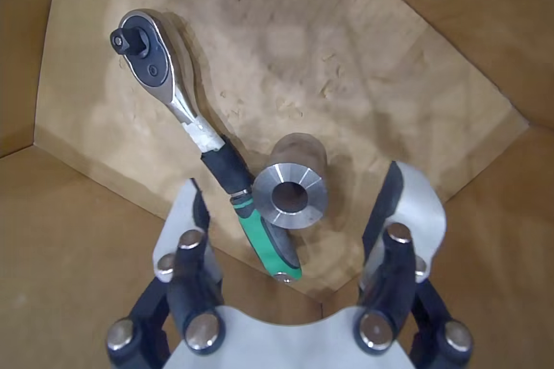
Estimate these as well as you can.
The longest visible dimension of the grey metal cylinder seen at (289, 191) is 5.7 centimetres.
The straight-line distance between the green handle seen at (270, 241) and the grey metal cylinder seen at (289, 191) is 6.3 centimetres.
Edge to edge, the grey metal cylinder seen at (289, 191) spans 3.6 centimetres.
